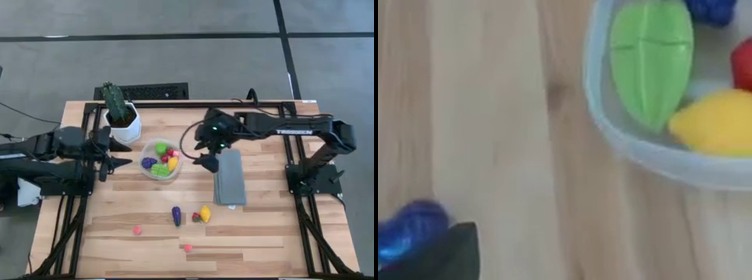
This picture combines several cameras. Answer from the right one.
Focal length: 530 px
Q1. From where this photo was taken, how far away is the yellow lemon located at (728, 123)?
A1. 27 cm.

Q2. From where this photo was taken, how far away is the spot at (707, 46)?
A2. 33 cm.

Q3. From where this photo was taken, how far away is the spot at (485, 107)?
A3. 37 cm.

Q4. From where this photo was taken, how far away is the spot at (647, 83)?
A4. 29 cm.

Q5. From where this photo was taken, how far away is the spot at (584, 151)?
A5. 34 cm.

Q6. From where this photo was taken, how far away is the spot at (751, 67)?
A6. 29 cm.

